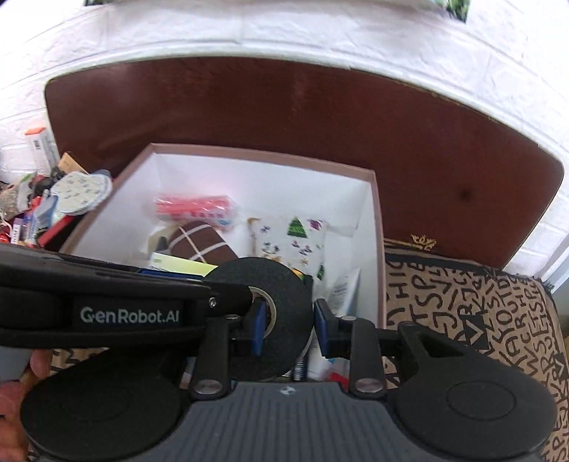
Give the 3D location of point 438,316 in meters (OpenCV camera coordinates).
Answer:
(0.205, 0.111, 0.309)

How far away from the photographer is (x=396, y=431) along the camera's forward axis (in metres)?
0.039

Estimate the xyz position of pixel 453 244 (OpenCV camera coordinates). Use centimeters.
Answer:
(26.4, 1.8, 36.9)

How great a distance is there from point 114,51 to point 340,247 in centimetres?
42.5

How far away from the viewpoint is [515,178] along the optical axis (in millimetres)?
268

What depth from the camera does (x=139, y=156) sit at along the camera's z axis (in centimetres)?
30.6

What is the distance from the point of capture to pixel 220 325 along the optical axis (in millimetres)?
86

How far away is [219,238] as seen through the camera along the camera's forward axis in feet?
0.982

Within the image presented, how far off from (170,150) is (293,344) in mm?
295

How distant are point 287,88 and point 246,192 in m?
0.138

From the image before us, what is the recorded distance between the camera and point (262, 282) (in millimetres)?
132

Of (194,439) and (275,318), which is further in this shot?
(275,318)

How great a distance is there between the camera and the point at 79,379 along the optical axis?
0.047m

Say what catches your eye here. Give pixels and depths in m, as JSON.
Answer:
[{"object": "roll", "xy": [281, 285], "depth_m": 0.131}, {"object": "lettered rug", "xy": [467, 307], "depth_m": 0.320}, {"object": "box", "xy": [263, 153], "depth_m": 0.310}, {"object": "dark red panel", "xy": [285, 105], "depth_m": 0.285}]

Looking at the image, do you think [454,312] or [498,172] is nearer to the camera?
[498,172]

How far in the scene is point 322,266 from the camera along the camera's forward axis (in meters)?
0.308

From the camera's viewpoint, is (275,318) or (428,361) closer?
(428,361)

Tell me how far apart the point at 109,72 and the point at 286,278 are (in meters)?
0.367
